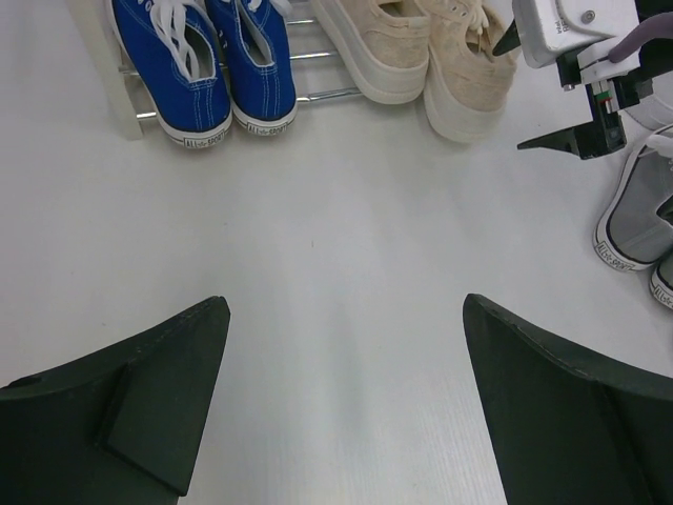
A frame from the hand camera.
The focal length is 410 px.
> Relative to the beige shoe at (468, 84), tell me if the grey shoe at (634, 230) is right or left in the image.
right
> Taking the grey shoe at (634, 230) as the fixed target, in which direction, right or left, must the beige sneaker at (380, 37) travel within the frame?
right
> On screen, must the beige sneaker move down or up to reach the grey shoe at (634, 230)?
down
